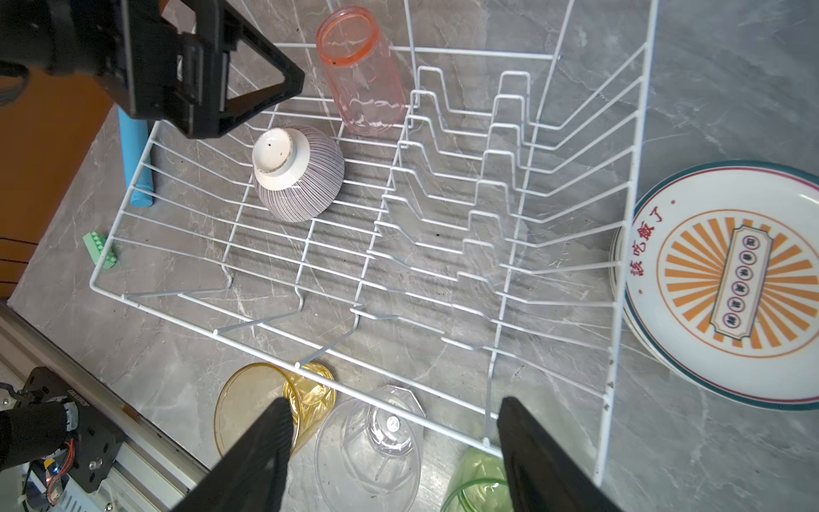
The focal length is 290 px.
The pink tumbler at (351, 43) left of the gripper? yep
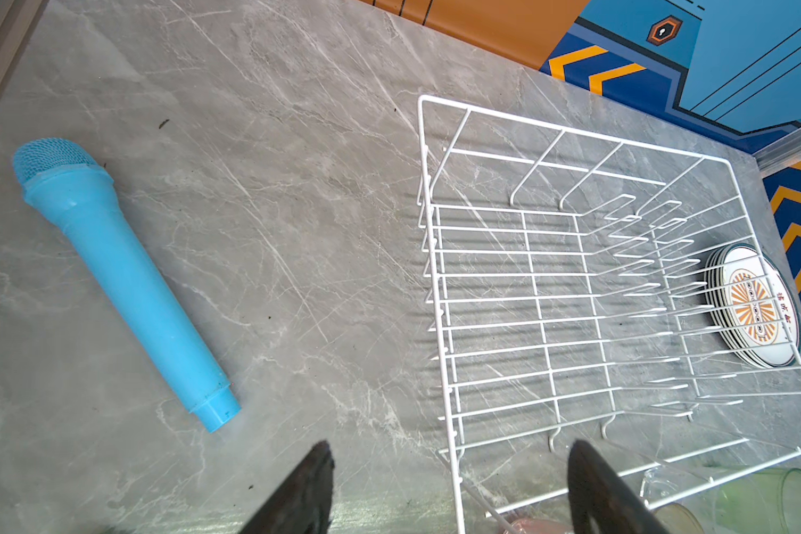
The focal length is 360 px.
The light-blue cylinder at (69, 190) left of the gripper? yep
